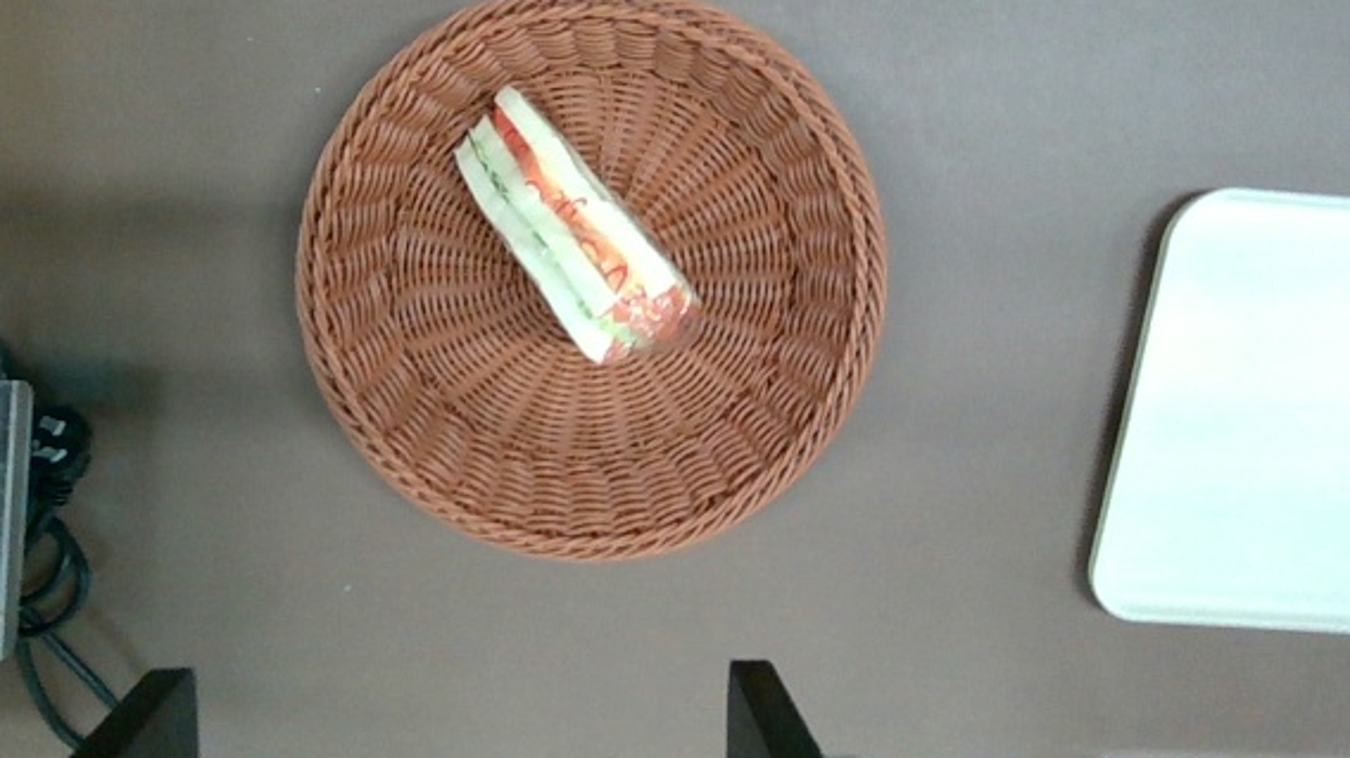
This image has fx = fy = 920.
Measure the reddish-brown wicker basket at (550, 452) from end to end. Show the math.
Physical span ≈ 29.1 cm
Endpoints: (331, 139), (851, 400)
Span in the image = √((851 - 331)² + (400 - 139)²) = 582 px
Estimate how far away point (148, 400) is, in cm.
51.7
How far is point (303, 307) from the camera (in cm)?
45.5
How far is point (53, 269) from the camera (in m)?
0.498
